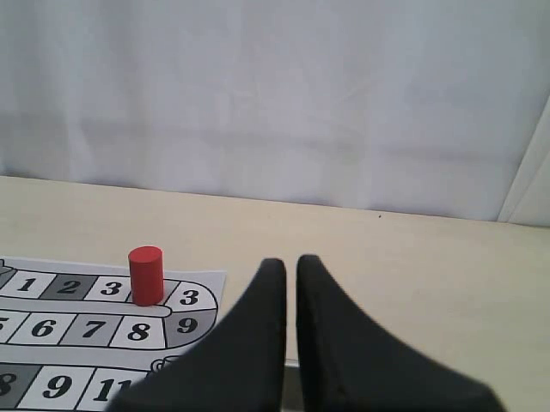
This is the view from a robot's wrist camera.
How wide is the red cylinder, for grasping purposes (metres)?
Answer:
I'd put it at 0.032 metres.
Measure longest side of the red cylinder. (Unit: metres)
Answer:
Roughly 0.063 metres at its longest.
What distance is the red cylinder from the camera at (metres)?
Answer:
Maybe 0.445 metres.
